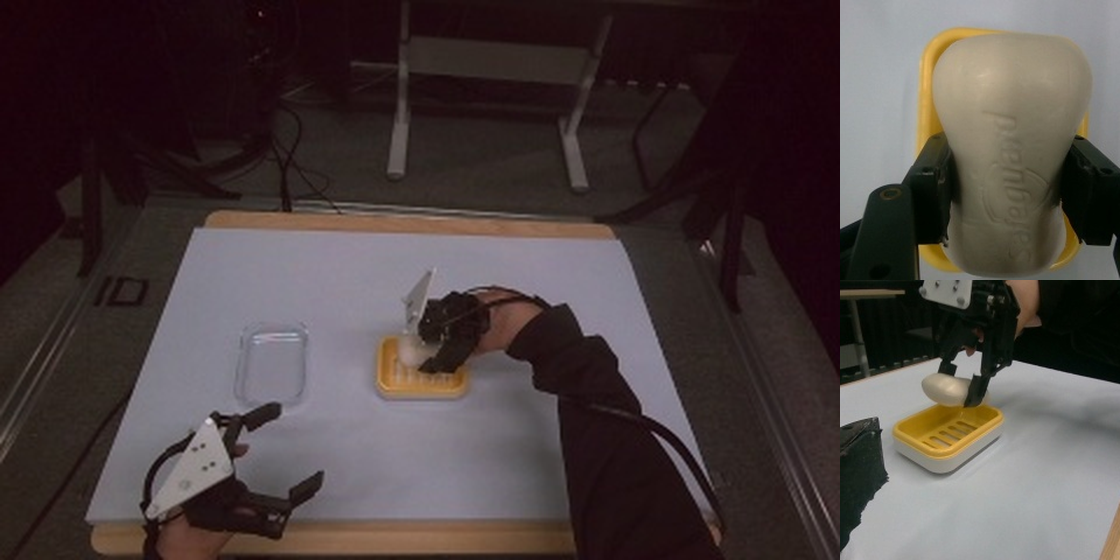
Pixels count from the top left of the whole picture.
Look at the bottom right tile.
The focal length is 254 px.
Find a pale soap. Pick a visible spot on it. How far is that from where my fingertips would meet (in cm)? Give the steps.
Where the fingertips would meet: at (1004, 434), depth: about 11.2 cm
Pale soap: at (949, 390), depth: about 26.6 cm
Ahead = object depth - fingertip depth = 26.6 - 11.2 = 15.4 cm
Right of the fingertips: about -4.3 cm
Down from the fingertips: about -3.7 cm
Straight-line distance = sqrt(ahead^2 + right^2 + down^2) = sqrt(15.4^2 + (-4.3)^2 + (-3.7)^2) = 16.4 cm
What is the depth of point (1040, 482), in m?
0.276
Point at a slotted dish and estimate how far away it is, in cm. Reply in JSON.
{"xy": [947, 436], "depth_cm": 33.0}
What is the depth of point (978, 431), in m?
0.300
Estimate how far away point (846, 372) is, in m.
2.132
